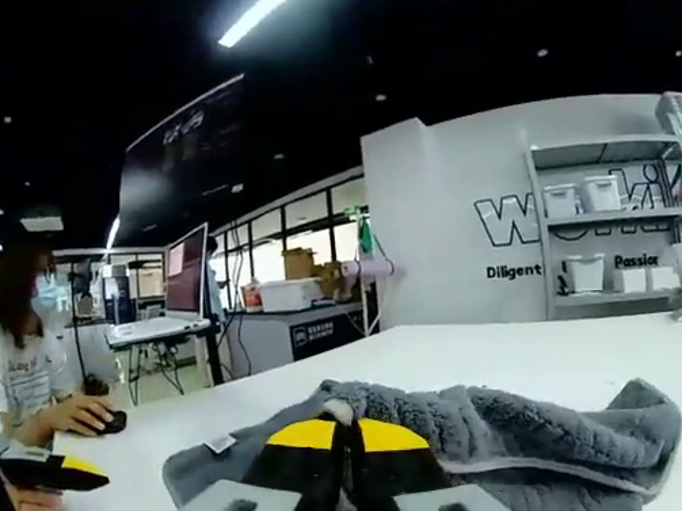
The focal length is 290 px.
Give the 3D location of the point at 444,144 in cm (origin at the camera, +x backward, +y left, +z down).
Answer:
(-284.7, -111.9, -124.8)

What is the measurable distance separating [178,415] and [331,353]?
47.5 centimetres

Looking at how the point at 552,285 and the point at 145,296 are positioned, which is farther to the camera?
the point at 145,296

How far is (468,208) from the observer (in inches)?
106.91

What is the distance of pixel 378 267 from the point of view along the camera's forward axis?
2.636 m

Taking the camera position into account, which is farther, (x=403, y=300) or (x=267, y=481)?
(x=403, y=300)

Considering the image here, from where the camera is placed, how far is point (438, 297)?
9.159 feet

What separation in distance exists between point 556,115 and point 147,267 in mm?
7347

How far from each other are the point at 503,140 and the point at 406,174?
3.867ft

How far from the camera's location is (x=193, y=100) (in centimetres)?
67.5

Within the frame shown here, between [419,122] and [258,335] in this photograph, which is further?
[419,122]

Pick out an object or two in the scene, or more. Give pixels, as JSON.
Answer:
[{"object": "seated person", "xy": [29, 365]}, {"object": "towel", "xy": [507, 441]}]

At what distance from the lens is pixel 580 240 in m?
2.053

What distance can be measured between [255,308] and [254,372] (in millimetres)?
584

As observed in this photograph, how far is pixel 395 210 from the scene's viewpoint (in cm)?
307.7

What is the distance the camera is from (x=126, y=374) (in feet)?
8.859

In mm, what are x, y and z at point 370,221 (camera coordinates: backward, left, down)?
(-3191, -333, -382)

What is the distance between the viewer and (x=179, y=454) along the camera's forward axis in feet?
0.757
